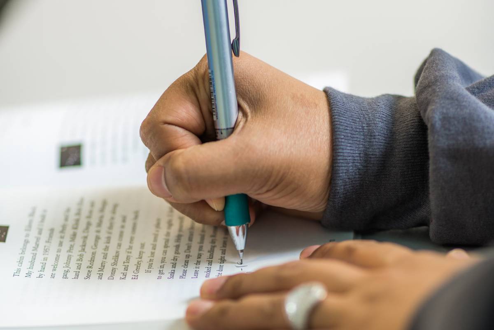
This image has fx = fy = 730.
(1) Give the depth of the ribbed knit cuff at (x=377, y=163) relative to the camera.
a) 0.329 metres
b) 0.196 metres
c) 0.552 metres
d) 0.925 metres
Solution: a) 0.329 metres
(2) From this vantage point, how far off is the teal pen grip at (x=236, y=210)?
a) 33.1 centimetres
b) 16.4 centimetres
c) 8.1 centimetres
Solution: a) 33.1 centimetres
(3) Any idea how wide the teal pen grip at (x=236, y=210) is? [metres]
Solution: 0.011 metres.
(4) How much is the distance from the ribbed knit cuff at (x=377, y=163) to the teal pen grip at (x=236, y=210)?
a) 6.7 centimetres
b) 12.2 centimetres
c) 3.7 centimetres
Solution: a) 6.7 centimetres
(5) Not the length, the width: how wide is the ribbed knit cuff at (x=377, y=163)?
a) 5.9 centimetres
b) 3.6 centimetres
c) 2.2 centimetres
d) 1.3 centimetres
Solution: a) 5.9 centimetres
